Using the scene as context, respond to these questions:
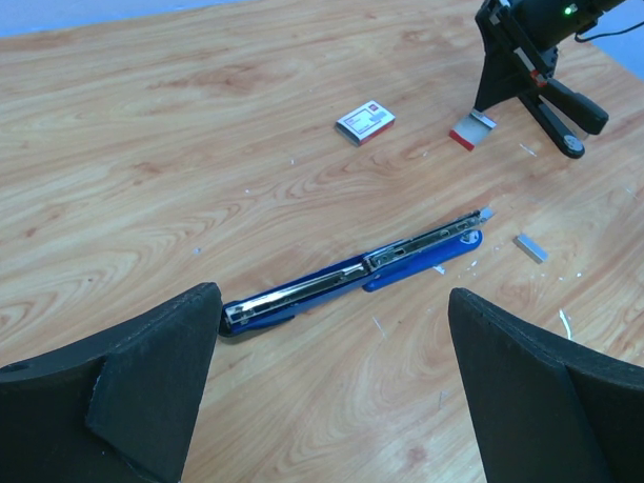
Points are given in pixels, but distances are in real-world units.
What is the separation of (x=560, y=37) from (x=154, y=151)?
0.42 m

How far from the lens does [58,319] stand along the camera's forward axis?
31.6cm

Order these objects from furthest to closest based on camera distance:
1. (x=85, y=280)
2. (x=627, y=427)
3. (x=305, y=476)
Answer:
(x=85, y=280), (x=305, y=476), (x=627, y=427)

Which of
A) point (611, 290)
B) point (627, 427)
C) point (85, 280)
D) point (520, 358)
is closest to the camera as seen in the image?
point (627, 427)

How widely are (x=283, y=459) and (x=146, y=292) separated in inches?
6.71

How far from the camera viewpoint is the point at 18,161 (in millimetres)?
382

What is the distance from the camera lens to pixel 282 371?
1.073 ft

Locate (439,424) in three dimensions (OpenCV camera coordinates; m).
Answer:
(0.095, 0.148, 0.328)

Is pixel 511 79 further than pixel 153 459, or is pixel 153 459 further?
pixel 511 79

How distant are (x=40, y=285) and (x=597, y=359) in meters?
0.37

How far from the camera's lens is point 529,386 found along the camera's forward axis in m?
0.09

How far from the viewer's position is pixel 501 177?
50.0 cm

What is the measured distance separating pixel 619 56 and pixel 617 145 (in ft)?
1.14

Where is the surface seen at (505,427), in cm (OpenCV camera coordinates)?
(4.6, 4.7, 10.2)

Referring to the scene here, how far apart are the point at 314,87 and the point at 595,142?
41.3cm

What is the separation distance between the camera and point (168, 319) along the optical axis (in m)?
0.11

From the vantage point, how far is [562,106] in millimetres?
548

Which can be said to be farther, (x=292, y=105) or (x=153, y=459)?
(x=292, y=105)

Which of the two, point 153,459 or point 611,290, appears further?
point 611,290

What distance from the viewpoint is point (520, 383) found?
94 millimetres

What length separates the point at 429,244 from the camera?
398 millimetres

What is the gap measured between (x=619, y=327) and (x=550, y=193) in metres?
0.18

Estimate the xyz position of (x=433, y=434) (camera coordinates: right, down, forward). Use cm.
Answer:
(8.8, 15.3, 32.3)
